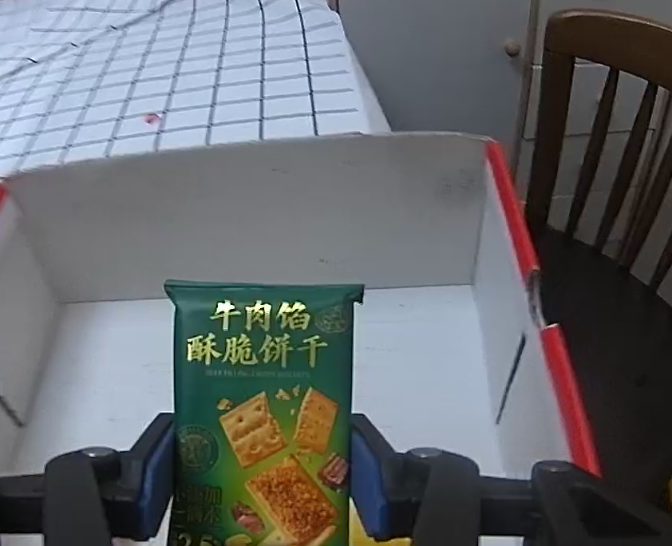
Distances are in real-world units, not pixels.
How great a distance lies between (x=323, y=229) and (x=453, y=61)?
1.932ft

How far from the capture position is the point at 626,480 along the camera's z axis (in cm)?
58.6

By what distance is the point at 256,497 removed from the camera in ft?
0.41

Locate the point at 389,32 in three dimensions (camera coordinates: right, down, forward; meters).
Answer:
(0.080, -0.331, 0.774)

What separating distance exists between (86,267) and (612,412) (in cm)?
59.6

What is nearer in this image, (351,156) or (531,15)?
(351,156)

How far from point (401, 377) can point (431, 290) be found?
0.218ft

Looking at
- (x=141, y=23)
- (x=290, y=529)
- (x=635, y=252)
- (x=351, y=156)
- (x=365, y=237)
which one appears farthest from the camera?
(x=635, y=252)

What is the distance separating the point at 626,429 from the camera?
629mm

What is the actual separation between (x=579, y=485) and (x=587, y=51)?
737mm

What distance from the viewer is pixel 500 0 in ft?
2.51

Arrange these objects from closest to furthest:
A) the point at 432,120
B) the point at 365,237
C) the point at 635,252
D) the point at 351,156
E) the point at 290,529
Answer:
the point at 290,529, the point at 351,156, the point at 365,237, the point at 635,252, the point at 432,120

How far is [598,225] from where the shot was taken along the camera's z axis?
833 millimetres

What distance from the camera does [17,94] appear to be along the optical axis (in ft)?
2.06

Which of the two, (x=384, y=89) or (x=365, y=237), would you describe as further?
(x=384, y=89)

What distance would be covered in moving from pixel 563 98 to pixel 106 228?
649mm

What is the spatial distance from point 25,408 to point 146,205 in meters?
0.14

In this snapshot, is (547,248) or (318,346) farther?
(547,248)

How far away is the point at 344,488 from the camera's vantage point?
0.419ft

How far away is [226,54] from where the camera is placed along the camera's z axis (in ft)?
2.09

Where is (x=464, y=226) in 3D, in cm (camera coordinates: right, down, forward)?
(7.5, -2.7, 33.7)

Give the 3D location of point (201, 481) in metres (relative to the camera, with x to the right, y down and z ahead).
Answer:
(-0.030, 0.047, 0.126)

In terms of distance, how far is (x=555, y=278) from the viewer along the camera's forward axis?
795 mm
